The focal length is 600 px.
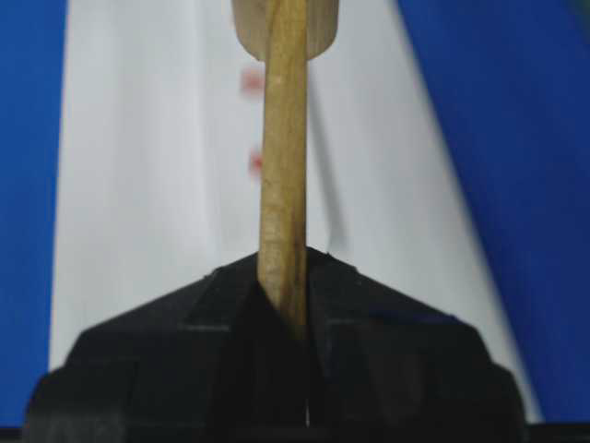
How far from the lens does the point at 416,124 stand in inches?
14.19

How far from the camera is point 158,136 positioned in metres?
0.338

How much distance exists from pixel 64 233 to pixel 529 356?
0.243 metres

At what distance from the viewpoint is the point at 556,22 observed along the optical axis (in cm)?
41.6

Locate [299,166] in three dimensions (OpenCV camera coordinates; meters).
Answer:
(0.002, -0.014, 0.128)

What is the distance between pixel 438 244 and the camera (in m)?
0.322

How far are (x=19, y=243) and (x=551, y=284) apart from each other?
276 mm

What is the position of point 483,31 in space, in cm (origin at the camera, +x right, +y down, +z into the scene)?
(13.0, -13.4, 40.4)

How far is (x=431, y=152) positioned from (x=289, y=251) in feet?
0.816

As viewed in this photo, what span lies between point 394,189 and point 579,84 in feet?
0.512

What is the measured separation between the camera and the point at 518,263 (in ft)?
1.058

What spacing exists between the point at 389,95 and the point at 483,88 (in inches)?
2.45

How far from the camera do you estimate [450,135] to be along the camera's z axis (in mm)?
359

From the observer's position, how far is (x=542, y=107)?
0.375 metres

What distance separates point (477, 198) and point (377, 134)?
0.068m

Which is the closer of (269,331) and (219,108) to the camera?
(269,331)

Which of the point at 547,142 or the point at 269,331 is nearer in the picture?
the point at 269,331

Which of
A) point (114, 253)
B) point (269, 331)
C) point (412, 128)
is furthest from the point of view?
point (412, 128)

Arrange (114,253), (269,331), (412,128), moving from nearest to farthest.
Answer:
(269,331) → (114,253) → (412,128)

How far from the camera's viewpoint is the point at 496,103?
0.374 meters

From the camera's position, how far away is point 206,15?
1.253 ft

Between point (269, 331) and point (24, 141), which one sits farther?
point (24, 141)

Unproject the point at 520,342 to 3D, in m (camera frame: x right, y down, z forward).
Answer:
(0.116, 0.057, 0.303)
